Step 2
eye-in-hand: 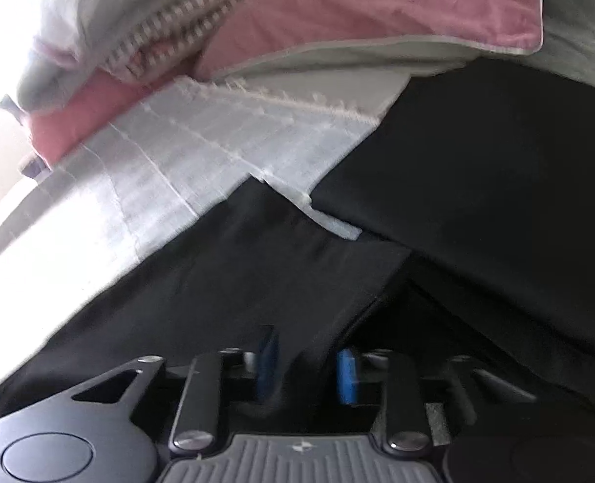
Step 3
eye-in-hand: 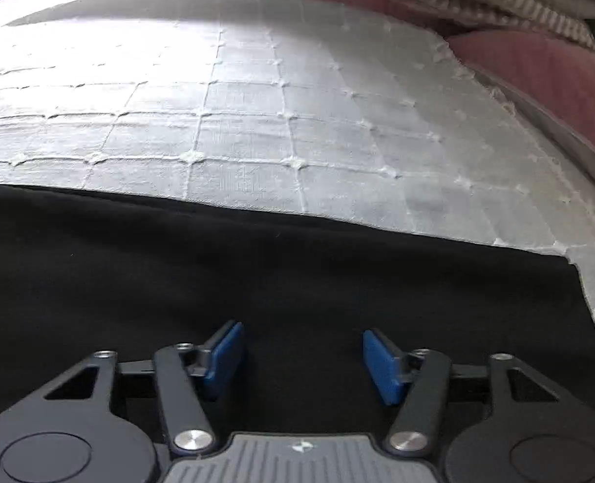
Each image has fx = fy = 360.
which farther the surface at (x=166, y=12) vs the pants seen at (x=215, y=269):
The surface at (x=166, y=12)
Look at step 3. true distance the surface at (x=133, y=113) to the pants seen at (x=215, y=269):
17.5 cm
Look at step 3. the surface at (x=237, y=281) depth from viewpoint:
17.3 cm
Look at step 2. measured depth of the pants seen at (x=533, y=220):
14.7 cm
